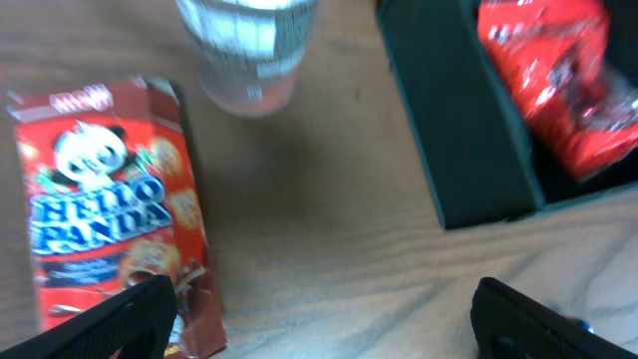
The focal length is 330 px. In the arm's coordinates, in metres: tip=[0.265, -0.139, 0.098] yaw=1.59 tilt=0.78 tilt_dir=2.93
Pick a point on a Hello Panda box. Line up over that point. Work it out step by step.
Hello Panda box: at (116, 224)
Spot straight below the gripper: (277, 284)
Gap right in the image ≈ -0.080 m
Gap up in the image ≈ 0.027 m
Image right, in the arm's axes = (cos(yaw), sin(yaw)) = (cos(1.59), sin(1.59)) = (-0.019, 1.000)
Image up, in the arm's axes = (-sin(yaw), cos(yaw)) = (-1.000, -0.019)
Move = gap right * image right + gap up * image up = -0.080 * (-0.019, 1.000) + 0.027 * (-1.000, -0.019) = (-0.025, -0.081) m
Goal = tip + move = (0.265, -0.139) + (-0.025, -0.081) = (0.240, -0.220) m
Distance to move = sqrt((-0.025)^2 + (-0.081)^2) = 0.085 m
Lined up to begin with (within 0.02 m)? 0.085 >= 0.02, so no
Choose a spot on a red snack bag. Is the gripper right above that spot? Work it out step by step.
Red snack bag: at (543, 35)
Spot straight below the gripper: (277, 284)
Gap right in the image ≈ 0.194 m
Gap up in the image ≈ 0.188 m
Image right, in the arm's axes = (cos(yaw), sin(yaw)) = (cos(1.59), sin(1.59)) = (-0.019, 1.000)
Image up, in the arm's axes = (-sin(yaw), cos(yaw)) = (-1.000, -0.019)
Move = gap right * image right + gap up * image up = 0.194 * (-0.019, 1.000) + 0.188 * (-1.000, -0.019) = (-0.192, 0.190) m
Goal = tip + move = (0.265, -0.139) + (-0.192, 0.190) = (0.073, 0.051) m
Distance to move = sqrt((-0.192)^2 + 0.190^2) = 0.270 m
Lined up (within 0.02 m)? 0.270 >= 0.02, so no
